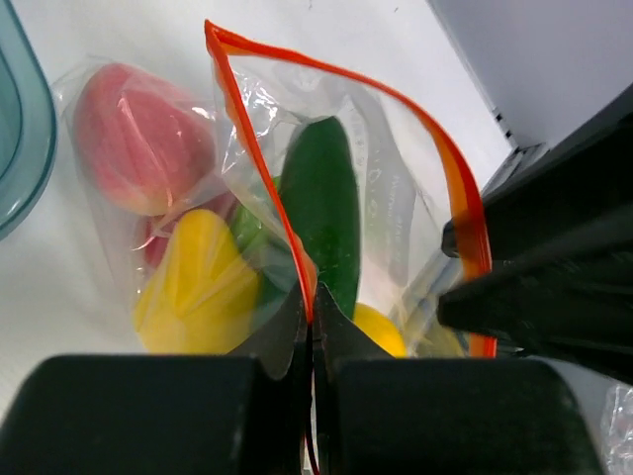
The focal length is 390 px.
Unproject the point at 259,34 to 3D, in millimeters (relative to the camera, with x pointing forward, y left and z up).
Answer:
(362, 55, 196)

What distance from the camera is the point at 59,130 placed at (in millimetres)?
272

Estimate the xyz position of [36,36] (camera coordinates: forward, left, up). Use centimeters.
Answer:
(27.1, 20.0, 14.5)

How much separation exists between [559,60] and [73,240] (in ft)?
1.989

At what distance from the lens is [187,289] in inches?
7.91

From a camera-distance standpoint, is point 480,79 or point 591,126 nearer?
point 591,126

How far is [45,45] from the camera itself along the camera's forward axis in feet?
0.897

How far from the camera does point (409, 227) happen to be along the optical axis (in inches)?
17.06

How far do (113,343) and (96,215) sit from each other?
9.4 cm

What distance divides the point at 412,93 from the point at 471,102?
0.108 metres

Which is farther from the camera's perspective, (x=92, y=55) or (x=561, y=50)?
(x=561, y=50)

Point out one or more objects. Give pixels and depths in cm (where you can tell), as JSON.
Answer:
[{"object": "stiffer zipper", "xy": [262, 168]}, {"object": "zip-top bag", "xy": [386, 198]}, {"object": "dark cucumber", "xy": [321, 198], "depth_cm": 17.2}, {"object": "lemon", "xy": [193, 278], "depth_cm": 20.4}]

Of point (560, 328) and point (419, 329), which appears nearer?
point (560, 328)

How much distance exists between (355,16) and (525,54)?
0.272m

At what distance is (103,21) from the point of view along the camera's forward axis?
29.4cm

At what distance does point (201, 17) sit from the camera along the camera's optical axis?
1.098ft

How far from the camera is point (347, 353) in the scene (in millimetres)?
79

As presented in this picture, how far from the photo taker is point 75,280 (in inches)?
10.51
